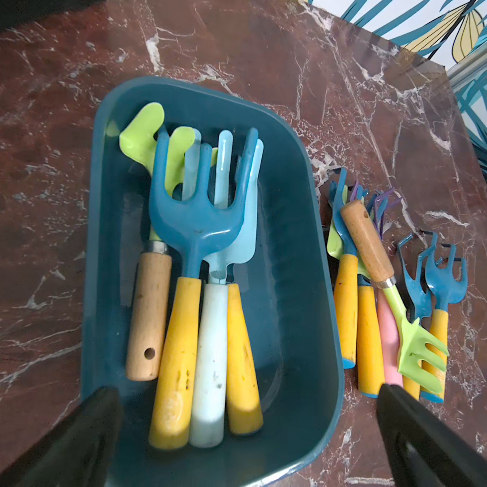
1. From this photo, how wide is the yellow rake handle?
2.2 centimeters
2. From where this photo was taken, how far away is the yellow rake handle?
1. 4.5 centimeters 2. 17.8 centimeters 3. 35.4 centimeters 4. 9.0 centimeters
2
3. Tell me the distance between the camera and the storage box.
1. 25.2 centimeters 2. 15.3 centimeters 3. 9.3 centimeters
1
